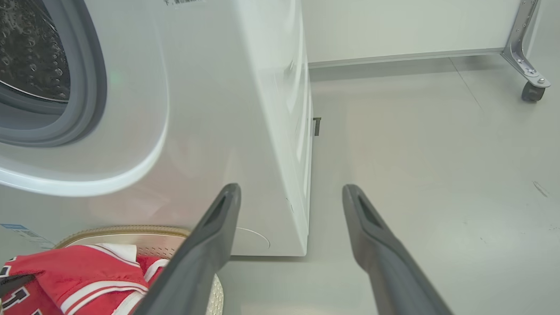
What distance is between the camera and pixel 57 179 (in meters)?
0.352

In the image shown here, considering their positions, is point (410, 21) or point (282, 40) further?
point (410, 21)

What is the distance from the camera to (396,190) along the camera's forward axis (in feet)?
1.771

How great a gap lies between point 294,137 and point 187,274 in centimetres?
32.7

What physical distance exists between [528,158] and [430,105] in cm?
26.9

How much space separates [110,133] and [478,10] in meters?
0.895

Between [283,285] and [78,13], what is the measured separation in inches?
16.90

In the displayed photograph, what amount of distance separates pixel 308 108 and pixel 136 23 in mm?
469

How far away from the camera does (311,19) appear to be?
768 millimetres

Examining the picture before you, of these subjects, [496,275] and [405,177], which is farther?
[405,177]

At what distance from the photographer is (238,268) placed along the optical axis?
1.528 ft

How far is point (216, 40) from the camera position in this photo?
0.196 meters

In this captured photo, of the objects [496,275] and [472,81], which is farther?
[472,81]

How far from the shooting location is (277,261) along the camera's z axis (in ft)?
1.522

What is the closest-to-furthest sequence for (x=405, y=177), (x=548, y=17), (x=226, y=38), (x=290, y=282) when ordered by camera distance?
(x=226, y=38) → (x=290, y=282) → (x=405, y=177) → (x=548, y=17)

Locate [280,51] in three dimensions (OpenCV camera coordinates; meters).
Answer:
(0.000, -0.125, 0.323)

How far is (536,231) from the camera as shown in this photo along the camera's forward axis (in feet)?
1.373

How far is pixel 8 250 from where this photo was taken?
56.6 cm

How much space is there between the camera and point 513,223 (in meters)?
0.438

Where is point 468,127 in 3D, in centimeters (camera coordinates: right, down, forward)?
(46.2, -7.4, 64.2)

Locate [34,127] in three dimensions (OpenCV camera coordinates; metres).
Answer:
(-0.285, -0.035, 0.299)

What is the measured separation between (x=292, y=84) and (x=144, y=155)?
22.2 cm

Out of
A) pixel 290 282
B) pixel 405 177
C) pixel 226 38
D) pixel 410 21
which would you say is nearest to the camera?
pixel 226 38
